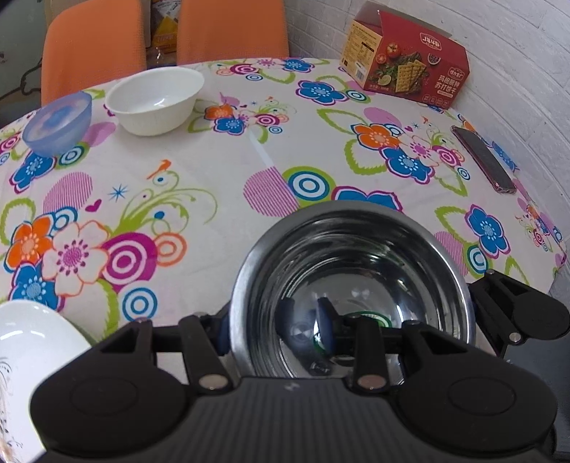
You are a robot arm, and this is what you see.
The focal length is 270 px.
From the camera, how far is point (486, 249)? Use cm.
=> The z-distance from the camera to point (486, 249) is 25.2 cm.
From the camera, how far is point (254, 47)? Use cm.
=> The z-distance from the camera to point (254, 47) is 74.3 cm.
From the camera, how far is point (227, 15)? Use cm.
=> The z-distance from the camera to point (227, 15) is 63.6 cm.
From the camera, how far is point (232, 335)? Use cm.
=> The z-distance from the camera to point (232, 335) is 11.0 cm.
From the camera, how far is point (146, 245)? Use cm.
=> The z-distance from the camera to point (146, 245) is 19.1 cm.
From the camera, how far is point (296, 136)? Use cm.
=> The z-distance from the camera to point (296, 136) is 29.7 cm.
